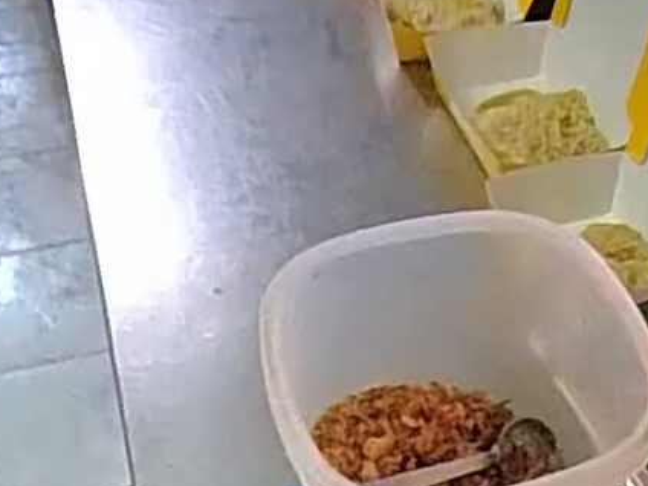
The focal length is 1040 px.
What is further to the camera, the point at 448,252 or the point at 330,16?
the point at 330,16

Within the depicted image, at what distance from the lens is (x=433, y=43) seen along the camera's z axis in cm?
92.6

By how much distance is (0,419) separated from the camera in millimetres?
1794

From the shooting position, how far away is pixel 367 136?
863 mm

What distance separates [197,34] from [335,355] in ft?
1.875

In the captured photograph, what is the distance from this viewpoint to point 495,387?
57.3 cm

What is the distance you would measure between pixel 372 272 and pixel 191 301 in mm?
292

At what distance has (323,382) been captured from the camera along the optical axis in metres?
0.583

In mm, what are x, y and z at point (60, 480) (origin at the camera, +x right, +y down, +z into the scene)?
(-405, 372, 1687)

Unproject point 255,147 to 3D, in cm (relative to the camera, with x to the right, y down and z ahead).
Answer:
(-5.3, -7.7, 88.1)

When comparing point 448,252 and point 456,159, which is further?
point 456,159

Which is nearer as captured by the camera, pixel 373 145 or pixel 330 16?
pixel 373 145

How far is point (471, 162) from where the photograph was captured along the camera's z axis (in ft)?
2.718

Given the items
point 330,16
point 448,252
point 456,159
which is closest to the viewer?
point 448,252

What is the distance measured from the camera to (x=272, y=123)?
0.907 meters

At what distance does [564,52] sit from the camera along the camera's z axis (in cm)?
92.8

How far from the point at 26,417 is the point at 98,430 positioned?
0.421ft

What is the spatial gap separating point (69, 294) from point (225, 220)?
122.3cm

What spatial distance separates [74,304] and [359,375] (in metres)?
1.453

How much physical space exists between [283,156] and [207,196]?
6.8 centimetres

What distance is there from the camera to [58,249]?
204.5 centimetres

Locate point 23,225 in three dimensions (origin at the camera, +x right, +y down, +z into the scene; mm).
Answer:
(-571, -30, 2145)

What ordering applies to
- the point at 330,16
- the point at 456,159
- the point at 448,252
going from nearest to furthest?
1. the point at 448,252
2. the point at 456,159
3. the point at 330,16
